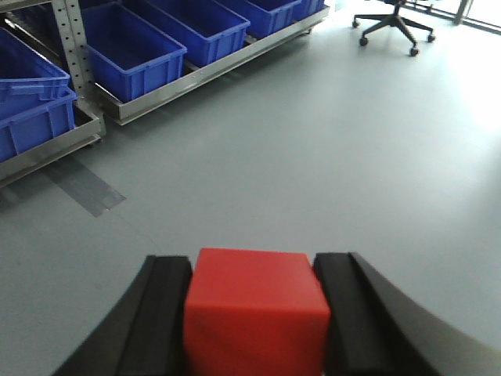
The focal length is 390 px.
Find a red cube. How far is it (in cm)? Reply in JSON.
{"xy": [254, 312], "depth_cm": 9.4}
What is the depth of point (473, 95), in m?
2.35
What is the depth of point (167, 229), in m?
1.41
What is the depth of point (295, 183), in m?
1.64
